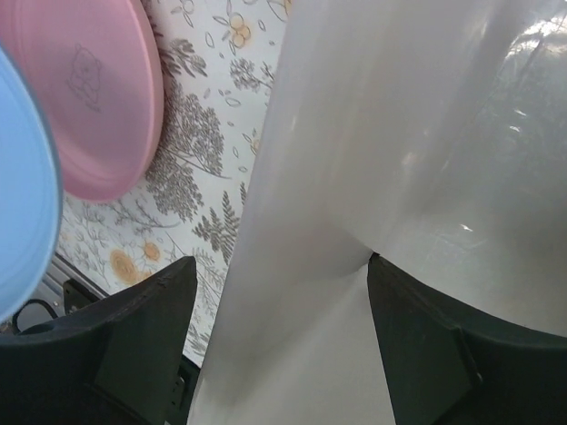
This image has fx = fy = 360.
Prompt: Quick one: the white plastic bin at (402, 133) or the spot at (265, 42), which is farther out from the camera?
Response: spot at (265, 42)

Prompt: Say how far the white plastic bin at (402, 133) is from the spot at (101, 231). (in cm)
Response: 31.0

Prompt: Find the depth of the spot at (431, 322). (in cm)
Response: 8.3

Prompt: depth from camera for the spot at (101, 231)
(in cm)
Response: 35.4

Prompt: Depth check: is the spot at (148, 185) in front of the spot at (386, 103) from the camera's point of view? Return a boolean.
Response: False

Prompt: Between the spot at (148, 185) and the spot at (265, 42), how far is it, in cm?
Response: 15.5

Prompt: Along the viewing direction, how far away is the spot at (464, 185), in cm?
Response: 16.6

